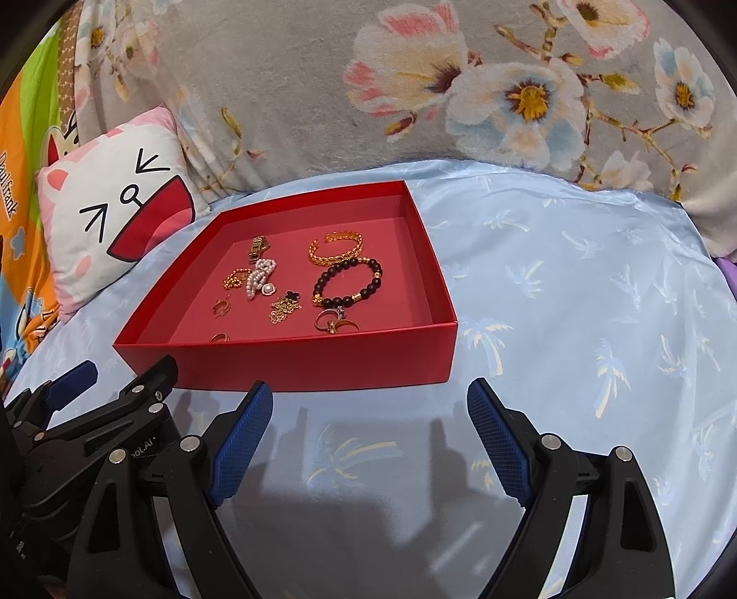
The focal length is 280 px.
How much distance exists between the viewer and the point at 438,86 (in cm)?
29.7

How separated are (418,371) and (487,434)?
0.068m

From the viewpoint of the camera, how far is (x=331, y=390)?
0.553 feet

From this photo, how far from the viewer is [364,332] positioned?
0.444ft

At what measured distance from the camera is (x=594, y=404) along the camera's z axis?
0.423ft

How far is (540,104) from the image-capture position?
0.881 ft

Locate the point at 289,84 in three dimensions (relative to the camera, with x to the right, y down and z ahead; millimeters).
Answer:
(-123, -343, 321)

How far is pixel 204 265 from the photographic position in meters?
0.287

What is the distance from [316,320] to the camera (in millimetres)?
217

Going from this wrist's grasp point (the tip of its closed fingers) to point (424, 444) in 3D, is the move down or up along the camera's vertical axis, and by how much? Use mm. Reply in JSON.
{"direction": "down", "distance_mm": 34}

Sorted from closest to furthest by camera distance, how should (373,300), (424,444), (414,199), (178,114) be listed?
(424,444) < (373,300) < (414,199) < (178,114)

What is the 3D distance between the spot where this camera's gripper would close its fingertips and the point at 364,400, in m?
0.036

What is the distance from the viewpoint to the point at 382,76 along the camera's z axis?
0.298 meters

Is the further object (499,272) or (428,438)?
(499,272)

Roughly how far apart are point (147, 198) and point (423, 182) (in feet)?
1.483

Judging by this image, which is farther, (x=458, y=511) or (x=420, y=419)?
(x=420, y=419)

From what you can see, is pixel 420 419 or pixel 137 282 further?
pixel 137 282

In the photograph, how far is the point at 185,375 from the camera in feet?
0.536

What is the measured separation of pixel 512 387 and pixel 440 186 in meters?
0.274

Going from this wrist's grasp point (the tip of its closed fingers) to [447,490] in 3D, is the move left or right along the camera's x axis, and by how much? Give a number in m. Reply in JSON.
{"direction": "right", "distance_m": 0.037}

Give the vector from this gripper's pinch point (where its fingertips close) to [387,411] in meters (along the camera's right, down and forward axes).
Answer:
(0.009, 0.021, 0.025)

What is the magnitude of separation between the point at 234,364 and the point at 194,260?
0.184 m

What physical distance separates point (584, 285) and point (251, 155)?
531 millimetres

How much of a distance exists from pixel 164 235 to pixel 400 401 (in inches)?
18.62

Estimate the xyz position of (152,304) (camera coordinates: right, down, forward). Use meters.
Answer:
(-0.194, -0.005, 0.200)

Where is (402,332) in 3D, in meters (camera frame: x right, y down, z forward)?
(0.016, 0.011, 0.135)

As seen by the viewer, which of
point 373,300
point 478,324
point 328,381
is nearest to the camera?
point 328,381
